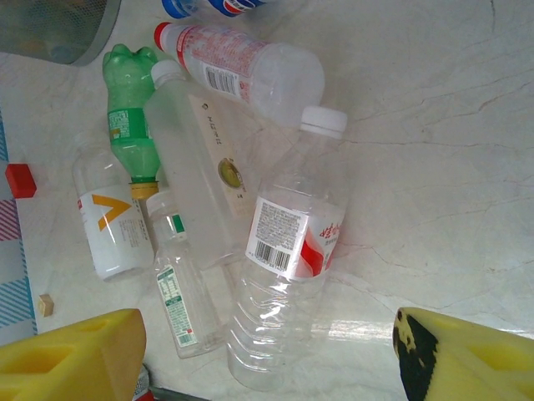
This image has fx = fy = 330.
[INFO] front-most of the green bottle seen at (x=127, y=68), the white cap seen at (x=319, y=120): The white cap
